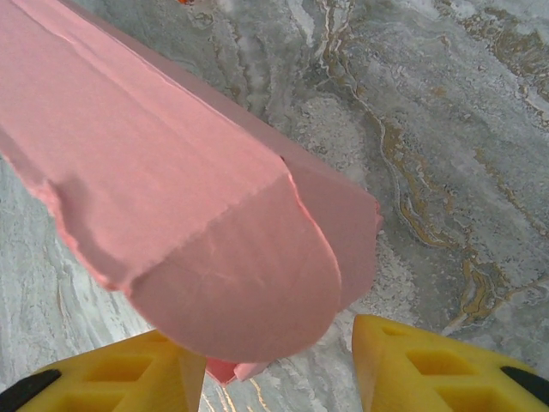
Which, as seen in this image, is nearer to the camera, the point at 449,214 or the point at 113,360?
the point at 113,360

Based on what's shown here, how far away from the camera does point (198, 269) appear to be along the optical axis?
54 millimetres

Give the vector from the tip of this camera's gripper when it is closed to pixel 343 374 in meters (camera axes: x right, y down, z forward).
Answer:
(0.035, 0.054, 0.083)

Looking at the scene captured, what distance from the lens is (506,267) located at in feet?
0.558

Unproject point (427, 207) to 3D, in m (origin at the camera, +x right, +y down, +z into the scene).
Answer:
(0.087, 0.001, 0.190)

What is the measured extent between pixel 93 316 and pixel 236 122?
0.709 feet

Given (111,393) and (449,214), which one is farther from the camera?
(449,214)

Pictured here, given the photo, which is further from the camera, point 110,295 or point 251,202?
point 110,295

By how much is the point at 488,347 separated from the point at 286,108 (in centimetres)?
18.4

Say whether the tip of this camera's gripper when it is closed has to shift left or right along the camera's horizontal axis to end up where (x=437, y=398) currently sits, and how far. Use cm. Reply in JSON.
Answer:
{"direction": "right", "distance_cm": 2.6}

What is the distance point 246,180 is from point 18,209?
0.305 meters

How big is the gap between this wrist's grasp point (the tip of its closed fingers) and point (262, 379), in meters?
0.113

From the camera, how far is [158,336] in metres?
0.081

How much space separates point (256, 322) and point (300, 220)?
0.021 meters

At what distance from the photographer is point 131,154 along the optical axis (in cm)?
6.5

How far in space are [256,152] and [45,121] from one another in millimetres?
46

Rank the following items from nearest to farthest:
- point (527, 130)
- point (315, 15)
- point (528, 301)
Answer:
1. point (528, 301)
2. point (527, 130)
3. point (315, 15)

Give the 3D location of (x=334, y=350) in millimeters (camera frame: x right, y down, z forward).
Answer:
(32, 78, 181)

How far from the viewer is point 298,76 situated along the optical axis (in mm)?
242

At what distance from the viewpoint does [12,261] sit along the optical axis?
0.266 meters

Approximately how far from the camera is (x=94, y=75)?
82 millimetres

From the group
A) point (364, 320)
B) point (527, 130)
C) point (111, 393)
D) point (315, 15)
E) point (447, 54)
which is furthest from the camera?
point (315, 15)

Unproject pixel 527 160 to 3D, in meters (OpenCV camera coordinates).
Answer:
(0.139, -0.025, 0.182)

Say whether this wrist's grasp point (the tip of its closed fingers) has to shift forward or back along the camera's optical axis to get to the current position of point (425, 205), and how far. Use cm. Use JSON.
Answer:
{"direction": "forward", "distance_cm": 9.7}

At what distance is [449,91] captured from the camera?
207 millimetres

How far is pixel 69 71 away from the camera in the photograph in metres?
0.083

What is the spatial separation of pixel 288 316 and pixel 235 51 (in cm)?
25.2
